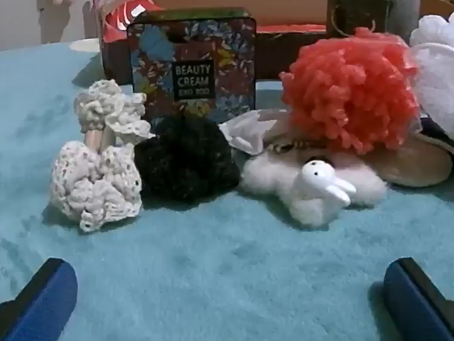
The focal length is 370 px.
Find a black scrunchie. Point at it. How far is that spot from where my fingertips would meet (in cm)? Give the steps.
Where the fingertips would meet: at (228, 252), depth ≈ 13.1 cm
Black scrunchie: at (186, 168), depth ≈ 14.1 cm
Forward = object depth - fingertip depth = 14.1 - 13.1 = 1.0 cm
Right of the fingertips ≈ -1.6 cm
Down from the fingertips ≈ -3.0 cm
Total distance = sqrt(forward^2 + right^2 + down^2) = sqrt(1.0^2 + (-1.6)^2 + (-3.0)^2) = 3.5 cm
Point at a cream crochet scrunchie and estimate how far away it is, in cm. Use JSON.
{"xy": [98, 180], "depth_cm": 13.6}
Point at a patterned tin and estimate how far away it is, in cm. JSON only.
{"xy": [192, 65], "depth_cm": 19.1}
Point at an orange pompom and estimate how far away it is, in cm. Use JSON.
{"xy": [350, 92], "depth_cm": 13.4}
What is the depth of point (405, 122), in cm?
14.3
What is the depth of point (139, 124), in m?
0.152
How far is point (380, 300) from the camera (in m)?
0.103
